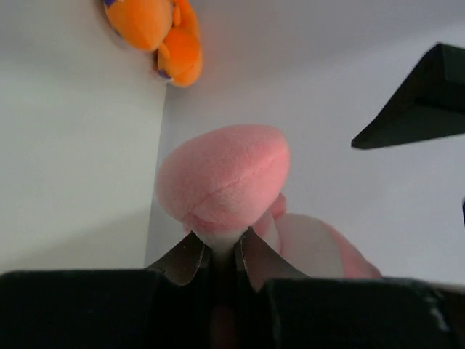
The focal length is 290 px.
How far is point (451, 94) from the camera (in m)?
0.140
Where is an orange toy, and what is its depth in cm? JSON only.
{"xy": [142, 22], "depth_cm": 43.4}
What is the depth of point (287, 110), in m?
0.644
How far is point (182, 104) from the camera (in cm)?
71.0
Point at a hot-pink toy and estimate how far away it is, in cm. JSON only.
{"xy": [220, 183], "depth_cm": 10.1}
